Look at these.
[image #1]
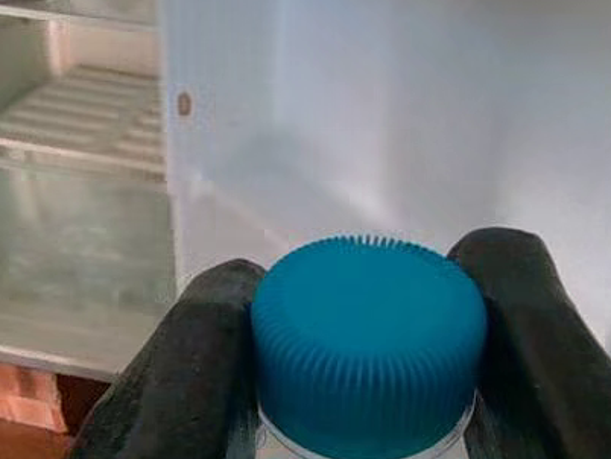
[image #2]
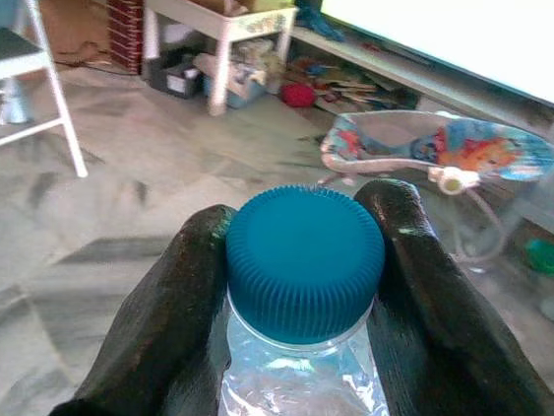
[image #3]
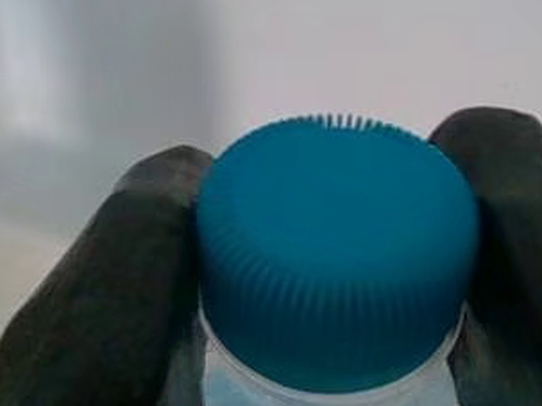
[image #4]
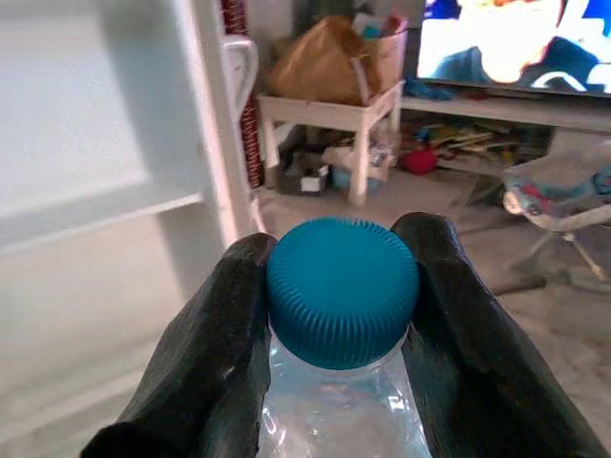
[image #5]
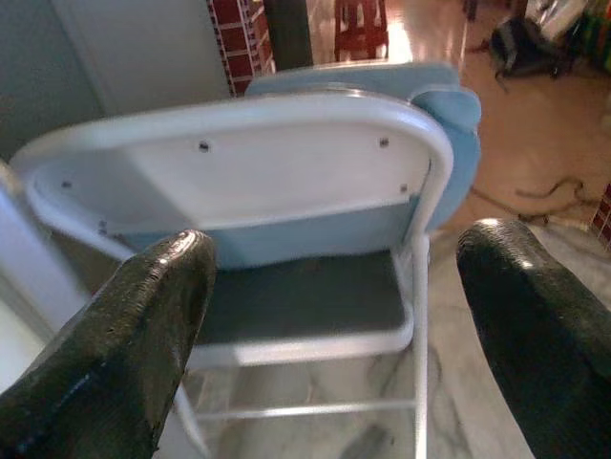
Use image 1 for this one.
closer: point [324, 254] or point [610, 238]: Point [324, 254]
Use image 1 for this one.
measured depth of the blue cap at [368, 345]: 7.0 cm
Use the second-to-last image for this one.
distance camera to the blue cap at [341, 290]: 7.1 cm
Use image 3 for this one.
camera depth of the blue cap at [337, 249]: 7.1 cm
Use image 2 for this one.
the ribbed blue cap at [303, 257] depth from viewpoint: 7.3 cm
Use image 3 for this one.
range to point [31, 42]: 33.4 cm
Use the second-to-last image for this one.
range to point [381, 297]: 7.0 cm
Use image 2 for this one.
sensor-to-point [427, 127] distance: 132.6 cm
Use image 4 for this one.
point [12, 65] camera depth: 33.8 cm
